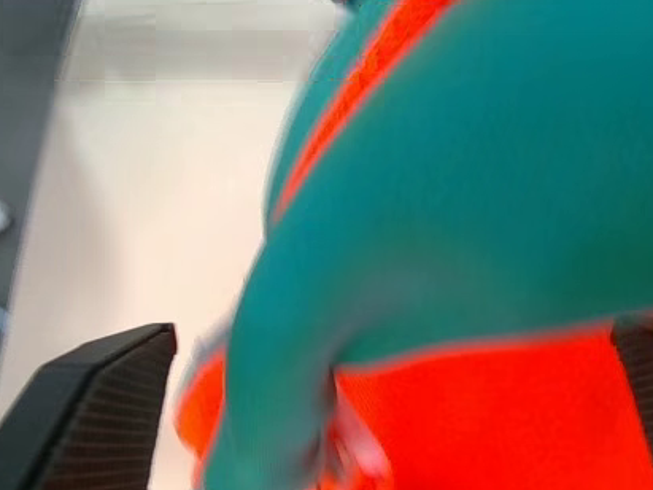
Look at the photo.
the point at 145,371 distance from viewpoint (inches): 3.5
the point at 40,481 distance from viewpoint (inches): 2.4
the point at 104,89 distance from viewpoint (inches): 16.9
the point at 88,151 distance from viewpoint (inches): 15.4
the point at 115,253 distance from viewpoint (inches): 13.3
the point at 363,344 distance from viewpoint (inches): 3.7
